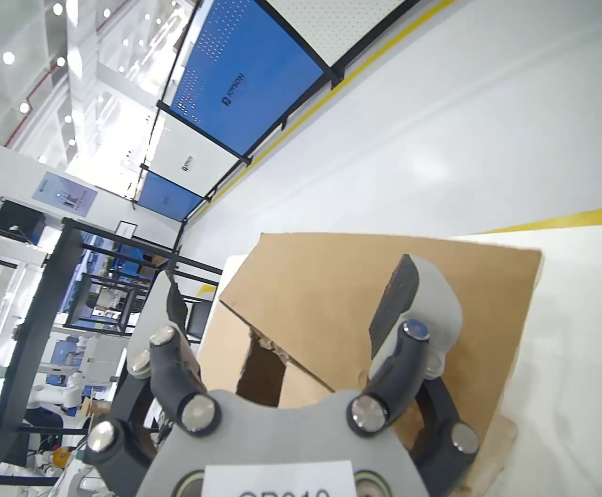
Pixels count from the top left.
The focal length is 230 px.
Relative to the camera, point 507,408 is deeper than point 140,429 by 0.10 meters.
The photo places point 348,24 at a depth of 1.51 meters.
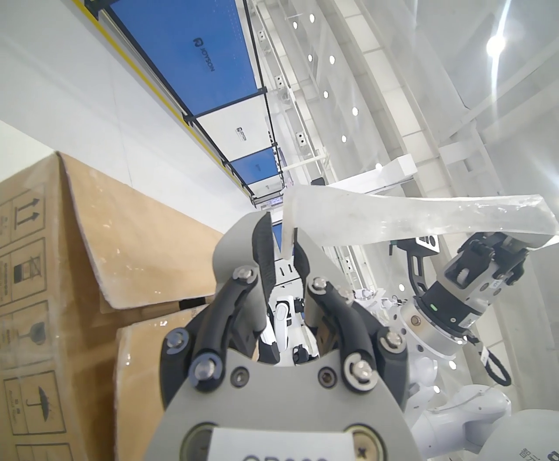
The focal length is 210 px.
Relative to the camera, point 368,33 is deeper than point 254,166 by 1.00 meters.
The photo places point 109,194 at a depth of 0.16 meters.
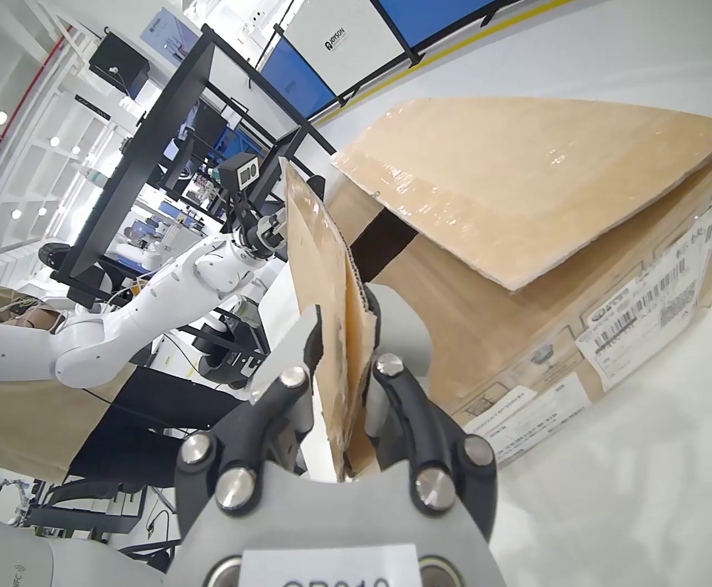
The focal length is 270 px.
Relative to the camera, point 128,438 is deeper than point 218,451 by 0.63 meters.
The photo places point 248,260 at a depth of 0.45 meters.
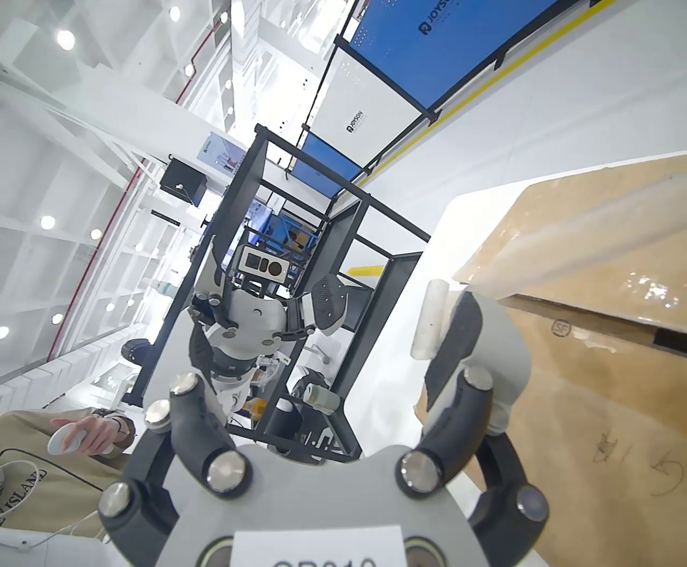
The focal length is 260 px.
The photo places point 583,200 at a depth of 0.17 meters.
